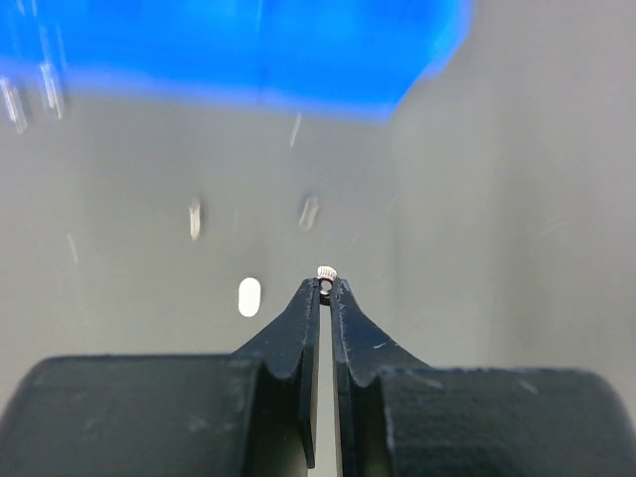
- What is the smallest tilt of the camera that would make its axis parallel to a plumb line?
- 3°
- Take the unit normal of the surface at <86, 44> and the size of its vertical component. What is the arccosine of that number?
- 7°
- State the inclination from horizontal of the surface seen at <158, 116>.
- 0°
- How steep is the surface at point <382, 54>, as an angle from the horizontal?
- 87°
